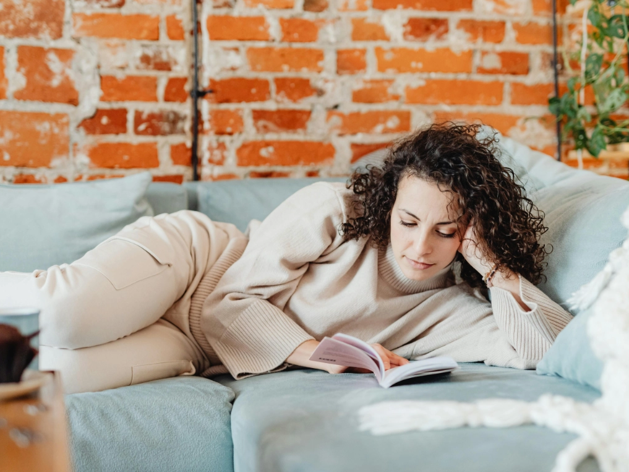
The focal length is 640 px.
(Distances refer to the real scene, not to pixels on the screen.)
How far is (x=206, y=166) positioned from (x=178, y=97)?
227mm

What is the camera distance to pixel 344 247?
1475 millimetres

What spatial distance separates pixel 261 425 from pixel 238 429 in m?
0.13

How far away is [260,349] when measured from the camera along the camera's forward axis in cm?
137

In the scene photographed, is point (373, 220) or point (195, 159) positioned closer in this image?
point (373, 220)

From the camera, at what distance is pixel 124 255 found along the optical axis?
53.8 inches

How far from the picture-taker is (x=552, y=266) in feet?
4.39

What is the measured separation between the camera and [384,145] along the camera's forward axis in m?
2.07

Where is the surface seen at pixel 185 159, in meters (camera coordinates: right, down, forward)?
(-0.40, -0.24, 1.99)

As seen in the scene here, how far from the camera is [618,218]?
3.85ft

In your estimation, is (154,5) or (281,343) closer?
(281,343)

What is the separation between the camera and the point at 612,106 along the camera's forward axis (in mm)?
1980

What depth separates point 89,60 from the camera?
1904 millimetres

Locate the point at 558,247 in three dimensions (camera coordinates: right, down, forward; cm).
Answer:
(50, 2, 132)

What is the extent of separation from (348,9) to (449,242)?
101cm

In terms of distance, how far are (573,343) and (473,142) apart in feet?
1.76

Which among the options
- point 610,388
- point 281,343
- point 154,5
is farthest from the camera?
point 154,5

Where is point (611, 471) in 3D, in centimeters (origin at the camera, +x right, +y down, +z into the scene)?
(33, 26, 71)

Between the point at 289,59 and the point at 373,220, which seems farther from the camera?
the point at 289,59

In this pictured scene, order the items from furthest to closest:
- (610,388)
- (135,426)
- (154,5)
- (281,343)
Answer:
(154,5) → (281,343) → (135,426) → (610,388)

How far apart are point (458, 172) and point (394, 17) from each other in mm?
914

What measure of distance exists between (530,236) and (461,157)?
22 cm

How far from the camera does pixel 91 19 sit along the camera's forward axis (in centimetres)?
190
